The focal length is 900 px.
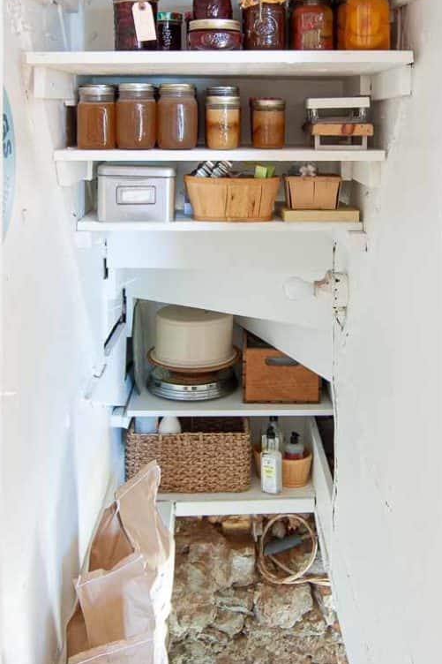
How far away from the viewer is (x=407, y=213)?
1.50m

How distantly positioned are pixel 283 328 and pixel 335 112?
0.80 m

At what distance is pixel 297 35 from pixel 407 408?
674 millimetres

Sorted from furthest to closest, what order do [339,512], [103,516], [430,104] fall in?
[339,512] > [103,516] > [430,104]

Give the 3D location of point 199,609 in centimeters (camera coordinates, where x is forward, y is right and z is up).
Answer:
(248, -6, -77)

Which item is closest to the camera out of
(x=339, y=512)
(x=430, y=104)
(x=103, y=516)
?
(x=430, y=104)

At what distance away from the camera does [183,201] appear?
210cm

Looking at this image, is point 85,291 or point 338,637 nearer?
point 85,291

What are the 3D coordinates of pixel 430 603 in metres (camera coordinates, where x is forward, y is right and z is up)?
(1.37, 0.32, -0.42)

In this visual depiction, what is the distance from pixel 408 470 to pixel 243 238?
33.6 inches

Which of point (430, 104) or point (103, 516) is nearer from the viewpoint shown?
point (430, 104)

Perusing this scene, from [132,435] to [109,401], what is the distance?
25 centimetres

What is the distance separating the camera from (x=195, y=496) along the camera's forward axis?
2.50 metres

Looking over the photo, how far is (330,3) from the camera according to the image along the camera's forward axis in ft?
5.21

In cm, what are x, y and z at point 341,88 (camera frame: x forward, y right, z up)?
(204, 28, 55)

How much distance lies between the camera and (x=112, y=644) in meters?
1.48

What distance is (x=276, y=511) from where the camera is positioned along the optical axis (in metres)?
2.49

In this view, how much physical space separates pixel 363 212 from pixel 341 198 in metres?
0.23

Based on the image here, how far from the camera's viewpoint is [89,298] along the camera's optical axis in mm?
1989

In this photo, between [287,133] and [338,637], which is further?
[338,637]

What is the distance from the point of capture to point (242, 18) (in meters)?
1.63

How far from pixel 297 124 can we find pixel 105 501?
105 cm

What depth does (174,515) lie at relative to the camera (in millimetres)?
2441
